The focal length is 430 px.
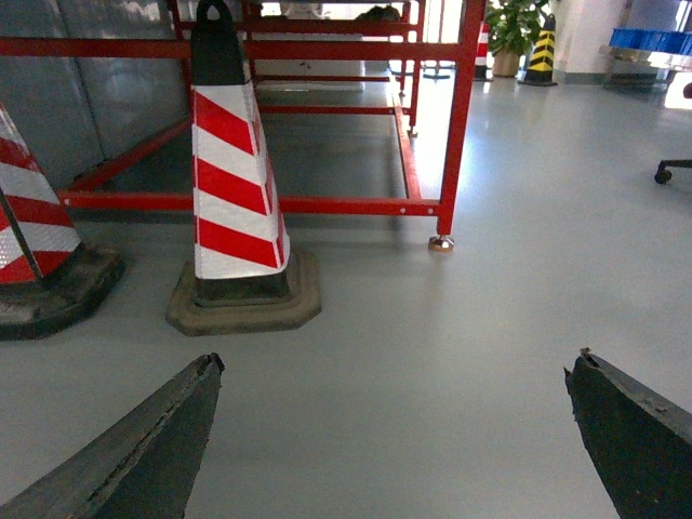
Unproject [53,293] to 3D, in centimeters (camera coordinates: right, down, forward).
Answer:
(-70.6, 5.9, 102.2)

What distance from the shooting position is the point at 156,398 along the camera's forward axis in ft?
0.279

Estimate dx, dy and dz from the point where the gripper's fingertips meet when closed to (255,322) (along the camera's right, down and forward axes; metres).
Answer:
(-0.233, 0.103, 0.908)

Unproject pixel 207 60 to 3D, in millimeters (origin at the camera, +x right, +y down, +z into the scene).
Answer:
(-282, -407, 840)

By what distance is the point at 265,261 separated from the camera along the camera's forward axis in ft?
3.337

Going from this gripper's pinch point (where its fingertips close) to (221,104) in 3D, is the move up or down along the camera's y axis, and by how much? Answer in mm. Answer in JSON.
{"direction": "up", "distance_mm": 356}

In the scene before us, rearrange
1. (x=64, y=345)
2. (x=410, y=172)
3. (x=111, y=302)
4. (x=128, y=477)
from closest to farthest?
(x=128, y=477) → (x=64, y=345) → (x=111, y=302) → (x=410, y=172)

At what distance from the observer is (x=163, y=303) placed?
1114 mm

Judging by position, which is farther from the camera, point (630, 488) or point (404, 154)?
point (404, 154)

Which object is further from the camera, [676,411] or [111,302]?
[111,302]

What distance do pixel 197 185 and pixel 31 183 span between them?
16.43 inches

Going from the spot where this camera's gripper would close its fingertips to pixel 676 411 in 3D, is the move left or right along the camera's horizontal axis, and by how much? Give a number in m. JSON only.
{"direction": "right", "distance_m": 0.048}

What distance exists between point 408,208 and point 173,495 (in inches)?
49.90

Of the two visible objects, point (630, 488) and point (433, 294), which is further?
point (433, 294)

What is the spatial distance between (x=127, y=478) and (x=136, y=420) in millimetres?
11

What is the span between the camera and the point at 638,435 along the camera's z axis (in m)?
0.076

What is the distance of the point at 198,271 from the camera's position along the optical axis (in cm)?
101.5

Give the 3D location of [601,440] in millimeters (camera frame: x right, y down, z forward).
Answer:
(50, 35, 87)

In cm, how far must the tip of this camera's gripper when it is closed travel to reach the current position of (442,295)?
107.4

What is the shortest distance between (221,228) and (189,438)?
930mm

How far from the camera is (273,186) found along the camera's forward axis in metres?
1.041

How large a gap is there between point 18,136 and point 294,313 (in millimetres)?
747

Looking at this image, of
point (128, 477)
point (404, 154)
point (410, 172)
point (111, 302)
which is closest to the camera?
point (128, 477)

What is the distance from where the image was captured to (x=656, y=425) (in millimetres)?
72

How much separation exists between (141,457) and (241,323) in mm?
964

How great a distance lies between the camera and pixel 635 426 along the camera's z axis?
77 millimetres

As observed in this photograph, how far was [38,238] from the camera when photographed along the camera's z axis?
39.37 inches
